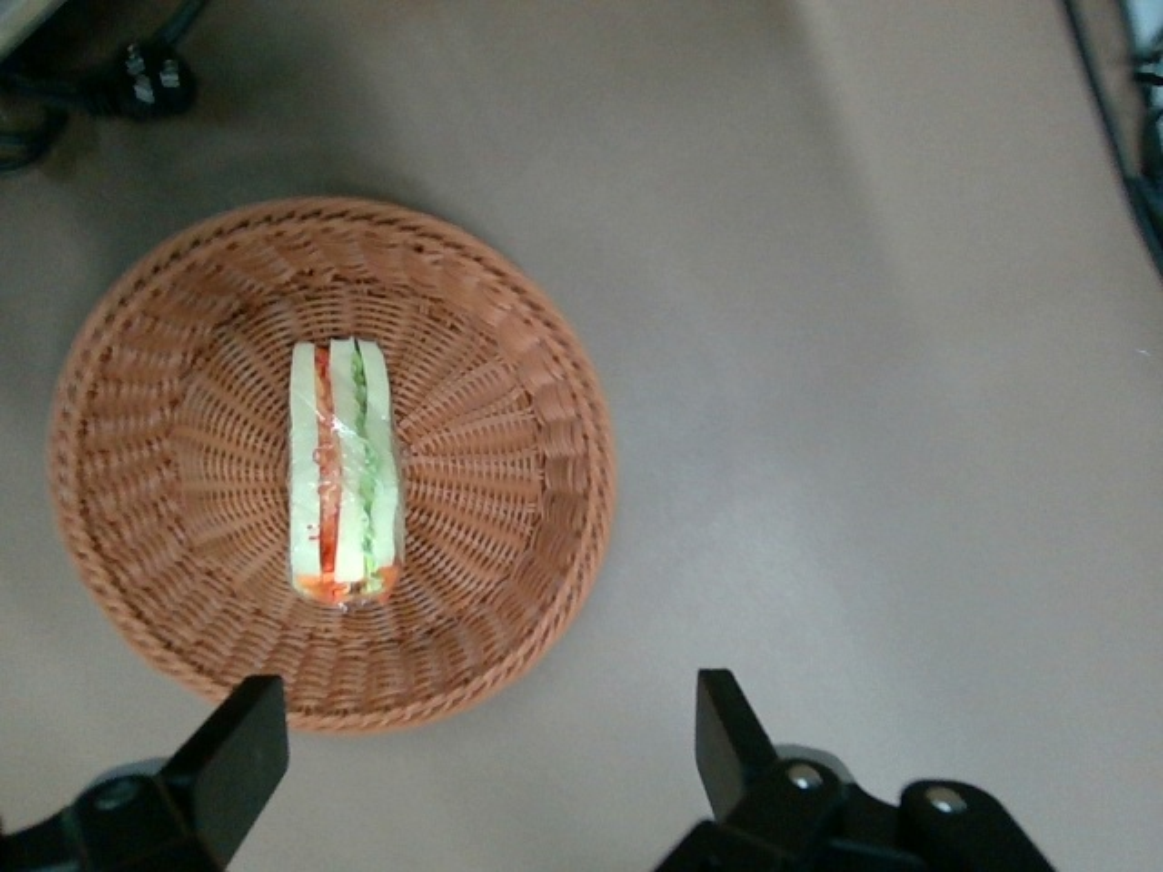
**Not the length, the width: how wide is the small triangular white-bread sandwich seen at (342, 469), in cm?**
5.4cm

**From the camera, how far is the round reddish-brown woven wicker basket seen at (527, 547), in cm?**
42.1cm

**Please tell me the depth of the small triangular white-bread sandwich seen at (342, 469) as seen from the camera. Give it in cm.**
35.6cm

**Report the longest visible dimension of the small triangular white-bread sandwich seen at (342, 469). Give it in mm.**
143mm

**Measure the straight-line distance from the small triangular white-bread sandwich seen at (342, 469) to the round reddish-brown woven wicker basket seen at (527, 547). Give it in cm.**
12.0cm

